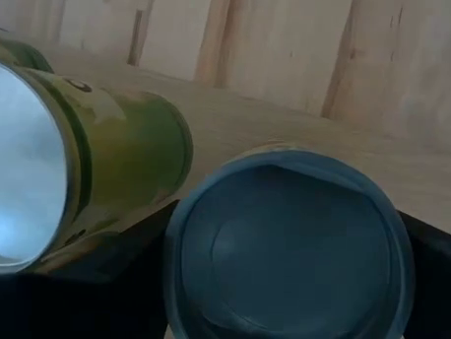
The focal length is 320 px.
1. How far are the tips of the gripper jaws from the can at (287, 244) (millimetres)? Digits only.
21
